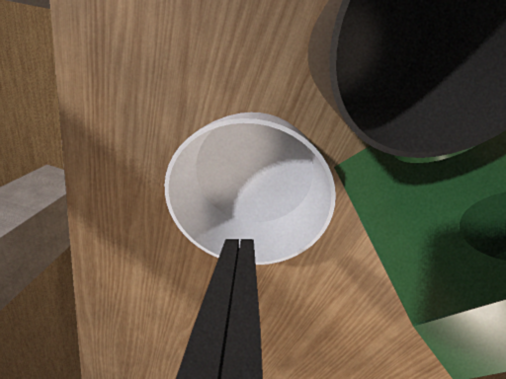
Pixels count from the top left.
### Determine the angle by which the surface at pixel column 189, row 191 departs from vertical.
9°

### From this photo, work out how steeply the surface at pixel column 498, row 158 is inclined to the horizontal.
90°

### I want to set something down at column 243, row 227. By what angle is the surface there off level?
80°

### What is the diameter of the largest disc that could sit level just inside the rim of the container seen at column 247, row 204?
11.1 centimeters

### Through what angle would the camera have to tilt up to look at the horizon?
60°

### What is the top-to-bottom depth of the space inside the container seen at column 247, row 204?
4.5 centimeters

